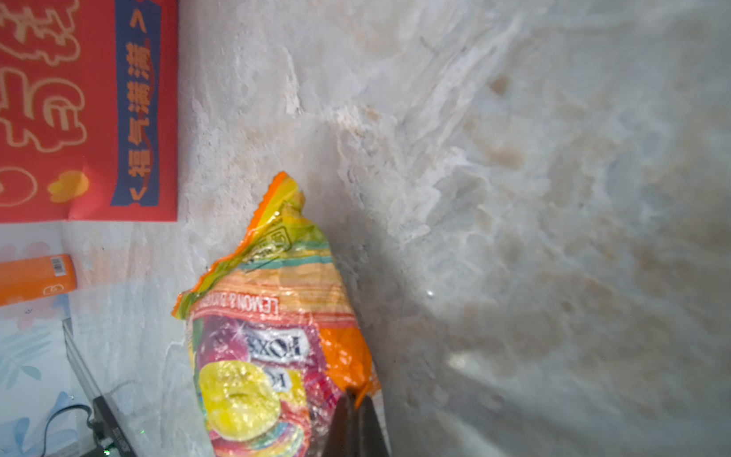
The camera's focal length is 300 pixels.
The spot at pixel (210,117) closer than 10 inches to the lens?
yes

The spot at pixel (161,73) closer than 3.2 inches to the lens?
no

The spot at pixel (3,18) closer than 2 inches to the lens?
no

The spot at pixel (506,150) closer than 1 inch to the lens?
no

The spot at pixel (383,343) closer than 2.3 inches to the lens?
no

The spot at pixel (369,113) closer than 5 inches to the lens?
yes

